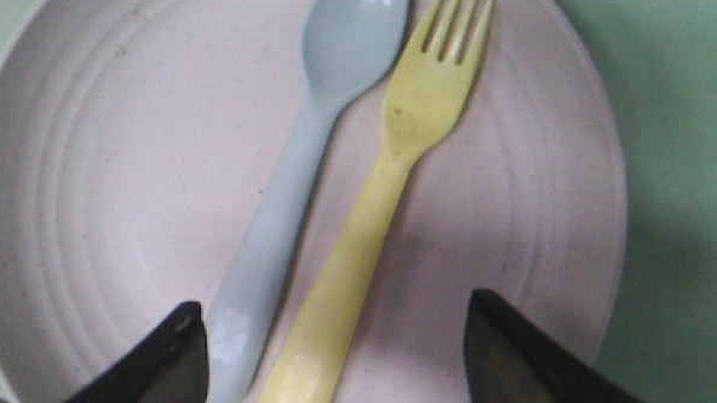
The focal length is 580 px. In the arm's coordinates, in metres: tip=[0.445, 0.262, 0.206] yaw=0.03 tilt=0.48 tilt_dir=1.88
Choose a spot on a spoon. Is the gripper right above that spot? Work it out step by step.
Spoon: at (353, 32)
Spot straight below the gripper: (378, 300)
Offset right in the picture ≈ -0.005 m
Offset up in the picture ≈ 0.086 m
Picture right, in the arm's axes = (cos(yaw), sin(yaw)) = (cos(0.03), sin(0.03)) = (1.000, 0.030)
Picture up, in the arm's axes = (-sin(yaw), cos(yaw)) = (-0.030, 1.000)
Move = offset right · picture right + offset up · picture up = -0.005 · (1.000, 0.030) + 0.086 · (-0.030, 1.000) = (-0.008, 0.086) m
New position = tip + move = (0.445, 0.262) + (-0.008, 0.086) = (0.437, 0.348) m
Length of the move = √((-0.008)² + 0.086²) = 0.086 m
Lined up (within 0.02 m)? 0.086 ≥ 0.02, so no
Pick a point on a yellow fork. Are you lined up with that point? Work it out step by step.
Yellow fork: at (438, 65)
Spot straight below the gripper: (378, 300)
Offset right in the picture ≈ 0.021 m
Offset up in the picture ≈ 0.074 m
Picture right, in the arm's axes = (cos(yaw), sin(yaw)) = (cos(0.03), sin(0.03)) = (1.000, 0.030)
Picture up, in the arm's axes = (-sin(yaw), cos(yaw)) = (-0.030, 1.000)
Move = offset right · picture right + offset up · picture up = 0.021 · (1.000, 0.030) + 0.074 · (-0.030, 1.000) = (0.019, 0.075) m
New position = tip + move = (0.445, 0.262) + (0.019, 0.075) = (0.464, 0.337) m
Length of the move = √(0.019² + 0.075²) = 0.077 m
Lined up (within 0.02 m)? 0.077 ≥ 0.02, so no
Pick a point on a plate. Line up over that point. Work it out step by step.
Plate: at (142, 104)
Spot straight below the gripper: (378, 300)
Offset right in the picture ≈ -0.079 m
Offset up in the picture ≈ 0.067 m
Picture right, in the arm's axes = (cos(yaw), sin(yaw)) = (cos(0.03), sin(0.03)) = (1.000, 0.030)
Picture up, in the arm's axes = (-sin(yaw), cos(yaw)) = (-0.030, 1.000)
Move = offset right · picture right + offset up · picture up = -0.079 · (1.000, 0.030) + 0.067 · (-0.030, 1.000) = (-0.081, 0.065) m
New position = tip + move = (0.445, 0.262) + (-0.081, 0.065) = (0.364, 0.327) m
Length of the move = √((-0.081)² + 0.065²) = 0.104 m
Lined up to begin with (within 0.02 m)? 0.104 ≥ 0.02, so no
